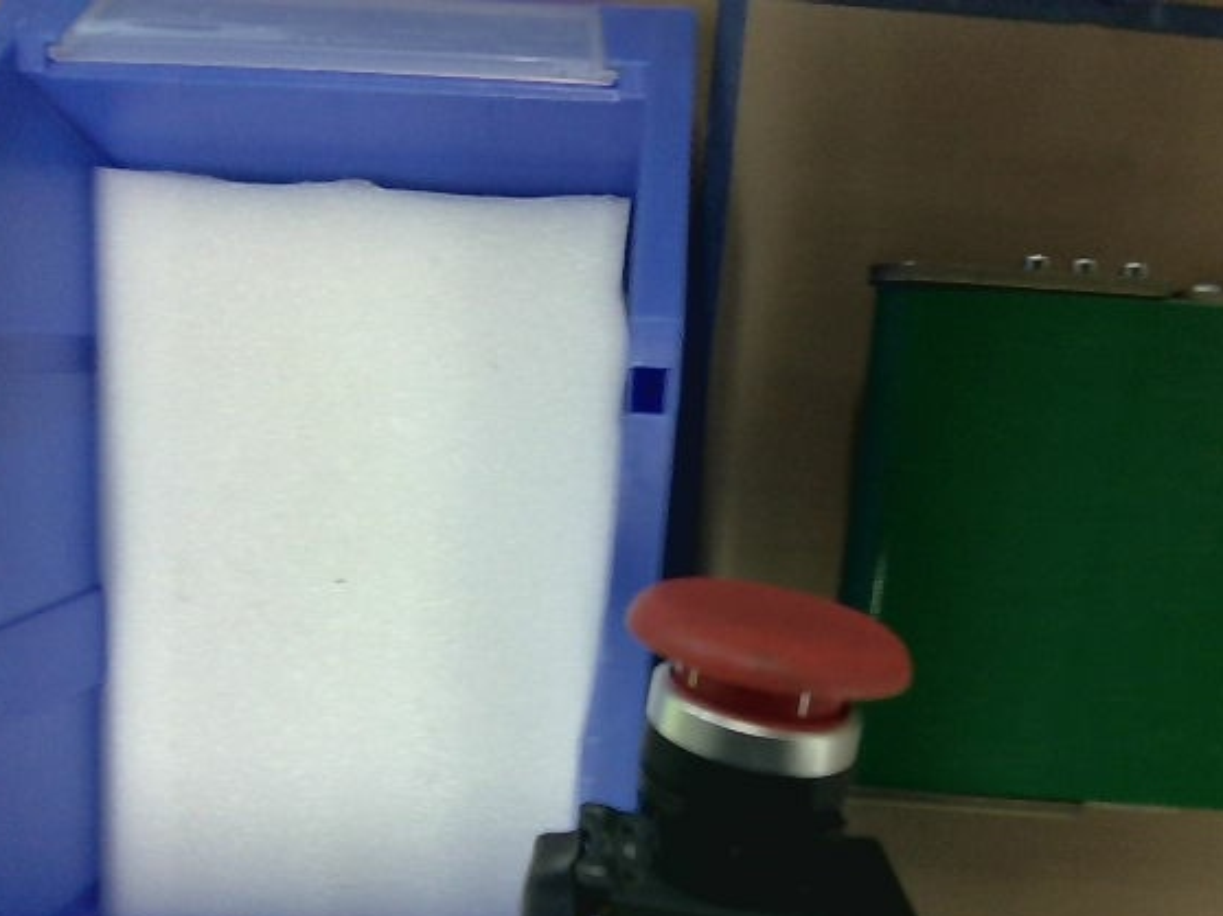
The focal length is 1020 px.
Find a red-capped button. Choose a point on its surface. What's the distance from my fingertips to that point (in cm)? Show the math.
Where the fingertips would meet: at (722, 894), depth: about 16.0 cm
Red-capped button: at (781, 656), depth: about 14.0 cm
Ahead = object depth - fingertip depth = 14.0 - 16.0 = -2.0 cm
Right of the fingertips: about 0.7 cm
Down from the fingertips: about -4.0 cm
Straight-line distance = sqrt(ahead^2 + right^2 + down^2) = sqrt((-2.0)^2 + 0.7^2 + (-4.0)^2) = 4.5 cm
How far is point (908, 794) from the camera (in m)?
0.311
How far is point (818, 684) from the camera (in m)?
0.139
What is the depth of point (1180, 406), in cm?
29.3
